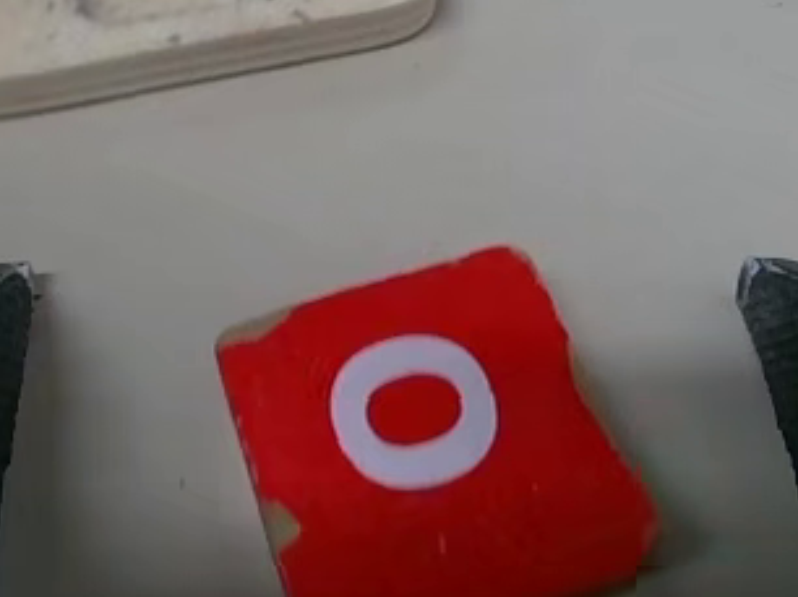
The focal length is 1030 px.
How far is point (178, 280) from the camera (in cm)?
10.2
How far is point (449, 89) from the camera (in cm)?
11.3
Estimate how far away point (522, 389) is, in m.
0.090
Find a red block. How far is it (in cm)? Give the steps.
Pixel: (444, 491)
Edge pixels: (261, 509), (585, 409)
Size in pixels = sqrt((585 - 261)^2 + (509 - 409)^2) = 339 px
Real size: about 2.9 cm
Depth = focal length * real size / size in pixels = 1030 * 2.9 / 339 = 8.8 cm
